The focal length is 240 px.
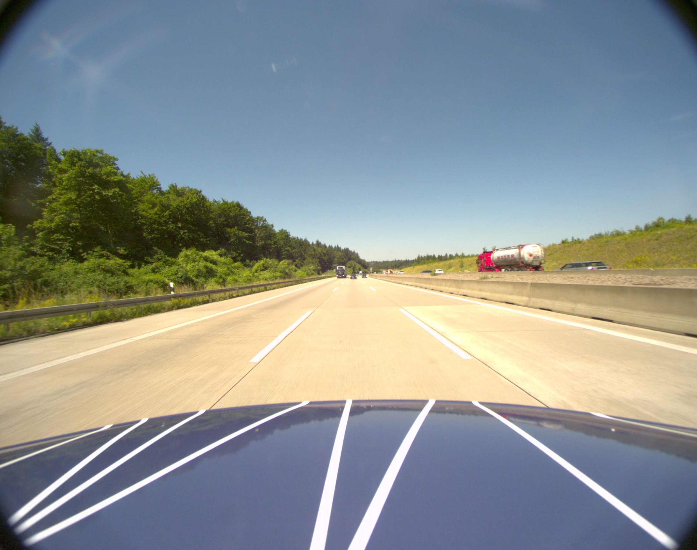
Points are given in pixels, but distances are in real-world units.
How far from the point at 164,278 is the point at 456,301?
18.0 meters

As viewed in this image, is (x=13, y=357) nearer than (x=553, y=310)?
Yes

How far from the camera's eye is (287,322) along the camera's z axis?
28.7ft

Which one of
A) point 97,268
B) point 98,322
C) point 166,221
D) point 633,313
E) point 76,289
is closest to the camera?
point 633,313

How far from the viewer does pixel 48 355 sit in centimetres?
561

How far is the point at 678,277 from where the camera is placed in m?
8.05

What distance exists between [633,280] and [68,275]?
25.4m

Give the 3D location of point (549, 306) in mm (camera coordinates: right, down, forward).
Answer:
(7190, 1014, 8813)

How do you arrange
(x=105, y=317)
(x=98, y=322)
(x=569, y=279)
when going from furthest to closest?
(x=569, y=279), (x=105, y=317), (x=98, y=322)

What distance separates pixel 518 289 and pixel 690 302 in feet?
17.6

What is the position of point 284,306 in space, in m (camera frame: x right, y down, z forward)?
(-3.49, 1.54, 12.96)

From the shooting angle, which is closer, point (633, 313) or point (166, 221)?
point (633, 313)

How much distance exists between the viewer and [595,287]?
7.26 metres

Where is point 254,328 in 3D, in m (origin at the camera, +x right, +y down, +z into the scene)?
(-3.06, 1.63, 7.85)

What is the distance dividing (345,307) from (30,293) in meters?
13.9

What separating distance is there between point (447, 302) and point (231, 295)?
1453cm

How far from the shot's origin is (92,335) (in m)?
7.47

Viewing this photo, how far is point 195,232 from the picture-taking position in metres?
44.3

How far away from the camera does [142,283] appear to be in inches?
589

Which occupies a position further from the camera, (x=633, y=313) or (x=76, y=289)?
(x=76, y=289)

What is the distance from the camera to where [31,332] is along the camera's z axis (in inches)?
278

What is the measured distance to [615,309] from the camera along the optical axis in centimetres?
671

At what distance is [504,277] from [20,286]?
78.1 feet
